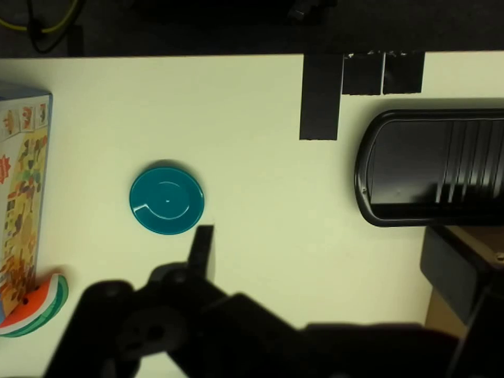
Does a 8 centimetres opening suffice to grasp the watermelon across its width? Answer in JSON. -> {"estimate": true}
What's the camera's distance to the flat teal disc, in cm? Answer in JSON. -> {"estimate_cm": 51.9}
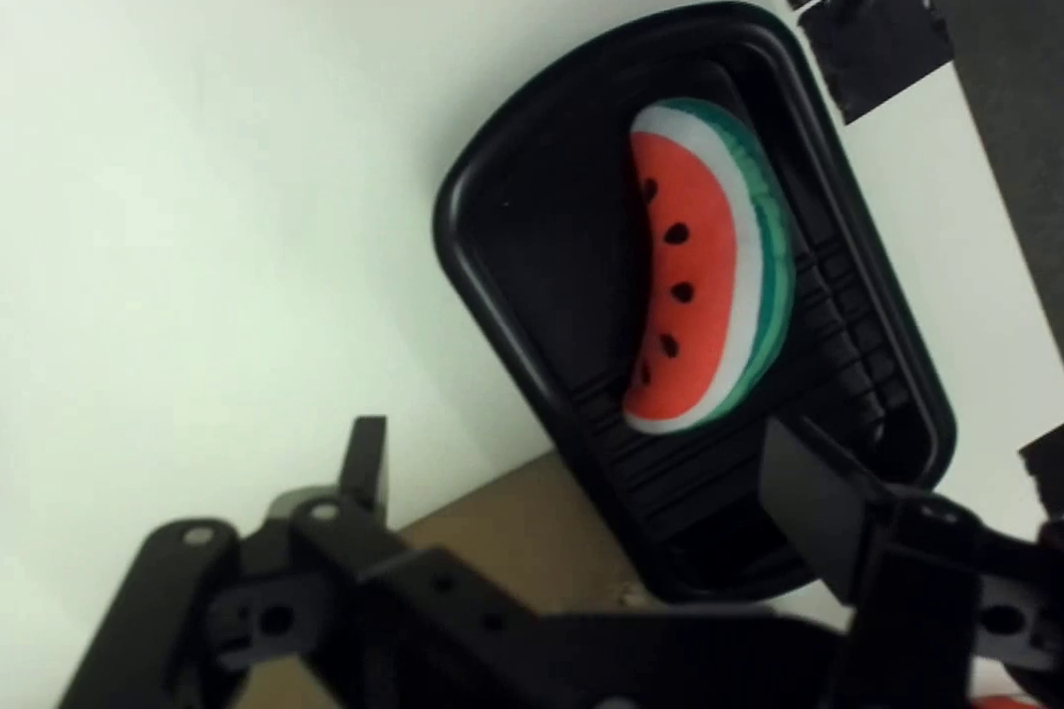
What's the camera's distance to the watermelon, in cm? Answer in JSON. -> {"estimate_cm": 27.6}
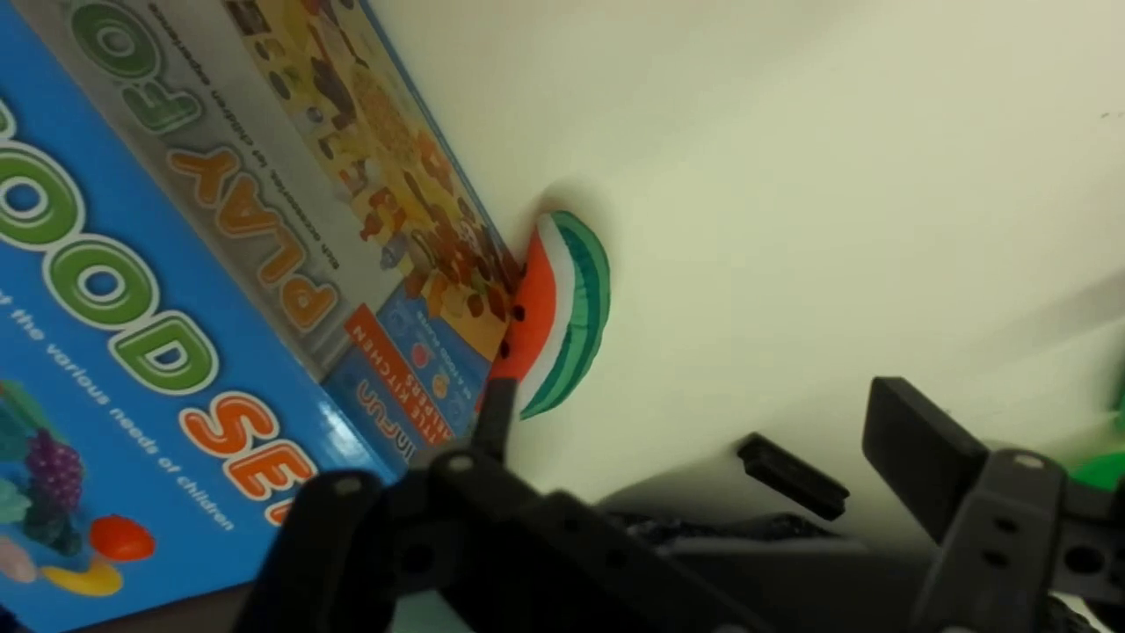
What's the camera's distance to the watermelon, in cm? Answer in JSON. -> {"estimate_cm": 31.1}
